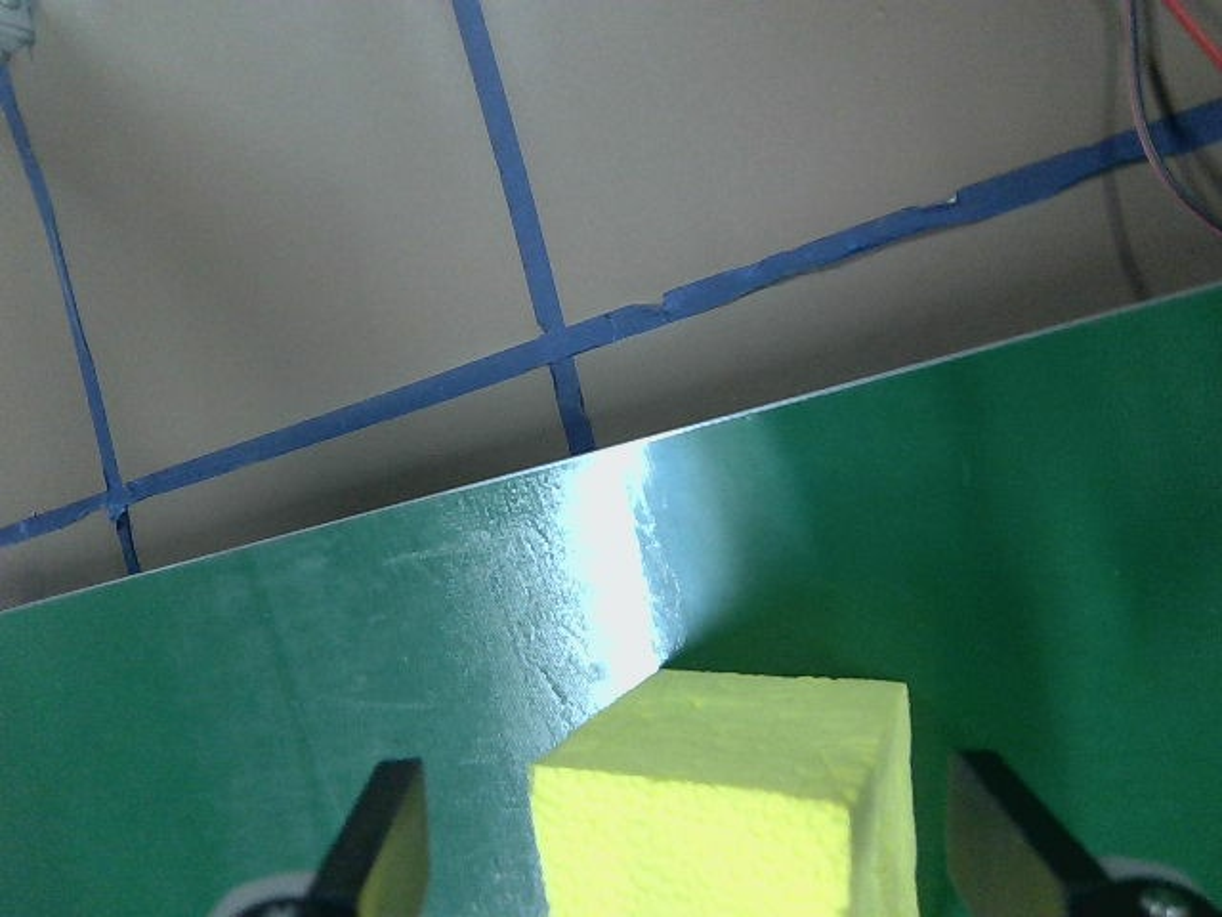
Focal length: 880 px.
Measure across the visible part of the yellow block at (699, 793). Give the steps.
True size ≈ 7.6 cm
Edge pixels: (531, 793), (909, 793)
Apparent size = 909 - 531 = 378 px
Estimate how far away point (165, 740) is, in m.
0.295
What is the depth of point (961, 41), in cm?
23.6
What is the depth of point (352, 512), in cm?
34.5
